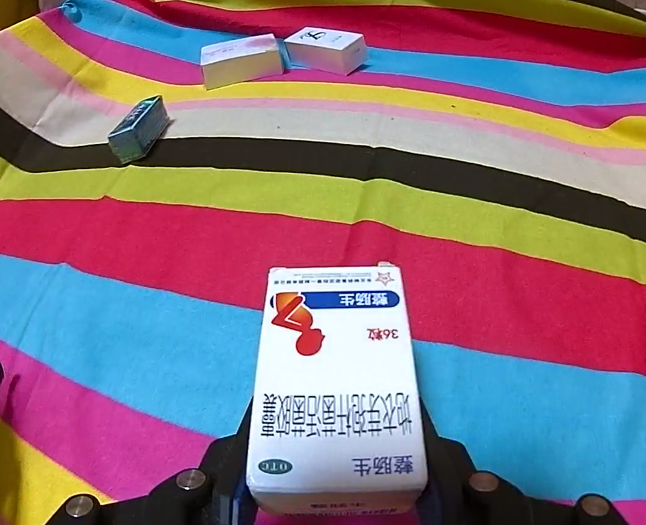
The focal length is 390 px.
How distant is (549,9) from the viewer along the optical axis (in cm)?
33.3

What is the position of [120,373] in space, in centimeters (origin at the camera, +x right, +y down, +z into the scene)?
(-9.9, 5.1, 16.4)

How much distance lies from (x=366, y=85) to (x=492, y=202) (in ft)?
0.681

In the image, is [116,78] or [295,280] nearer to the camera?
[295,280]

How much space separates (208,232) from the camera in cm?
22.5

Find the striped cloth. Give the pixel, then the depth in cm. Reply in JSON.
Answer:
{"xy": [530, 374], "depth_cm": 15.2}

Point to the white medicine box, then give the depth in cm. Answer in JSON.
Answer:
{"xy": [335, 386], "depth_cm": 8.6}

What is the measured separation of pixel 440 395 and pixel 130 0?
23.01 inches

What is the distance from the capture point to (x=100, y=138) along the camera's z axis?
0.347 m

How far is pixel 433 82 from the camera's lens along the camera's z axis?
1.225ft

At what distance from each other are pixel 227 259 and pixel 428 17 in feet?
1.320

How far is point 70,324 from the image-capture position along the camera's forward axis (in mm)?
186

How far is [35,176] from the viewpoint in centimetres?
31.5

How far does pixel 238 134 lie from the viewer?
30.6 centimetres

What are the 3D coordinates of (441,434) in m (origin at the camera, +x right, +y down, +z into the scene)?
(0.048, 0.068, 0.139)

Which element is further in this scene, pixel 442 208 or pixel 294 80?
pixel 294 80

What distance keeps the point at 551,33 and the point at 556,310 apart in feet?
1.301

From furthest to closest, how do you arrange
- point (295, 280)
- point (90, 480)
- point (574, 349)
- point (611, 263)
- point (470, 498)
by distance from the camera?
1. point (611, 263)
2. point (574, 349)
3. point (90, 480)
4. point (295, 280)
5. point (470, 498)

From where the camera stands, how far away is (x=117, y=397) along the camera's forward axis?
0.509 ft
